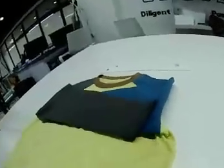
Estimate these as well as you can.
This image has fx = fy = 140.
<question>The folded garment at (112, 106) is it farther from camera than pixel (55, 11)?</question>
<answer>No</answer>
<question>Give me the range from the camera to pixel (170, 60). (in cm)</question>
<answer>It's 42.8 cm away.</answer>
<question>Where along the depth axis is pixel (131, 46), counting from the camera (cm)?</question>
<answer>Roughly 71.9 cm from the viewpoint.</answer>
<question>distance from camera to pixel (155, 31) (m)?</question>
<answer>2.358 m, roughly.</answer>
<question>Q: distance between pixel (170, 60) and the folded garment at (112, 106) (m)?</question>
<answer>Straight line: 0.280 m.</answer>
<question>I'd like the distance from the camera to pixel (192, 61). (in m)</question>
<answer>The camera is 0.391 m from pixel (192, 61).</answer>
